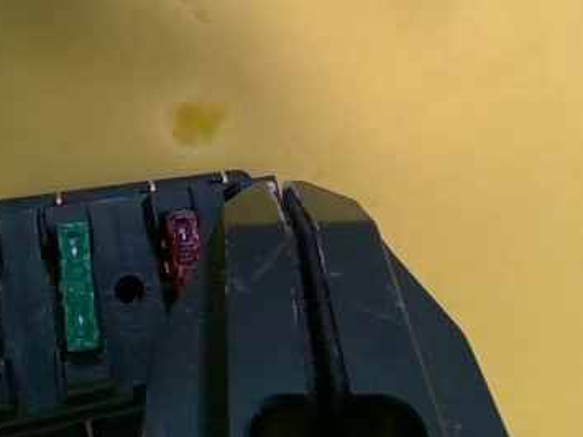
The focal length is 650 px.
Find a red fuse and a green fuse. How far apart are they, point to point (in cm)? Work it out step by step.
Red fuse: at (183, 224), depth ≈ 12.3 cm
Green fuse: at (73, 235), depth ≈ 11.7 cm
Gap in the image plane ≈ 2.0 cm
Depth gap = 12.3 - 11.7 = 0.6 cm
Distance = √(gap in the image plane² + depth gap²) = √(2.0² + 0.6²) = 2.1 cm
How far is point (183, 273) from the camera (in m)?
0.12
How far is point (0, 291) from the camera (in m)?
0.11
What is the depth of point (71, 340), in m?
0.11
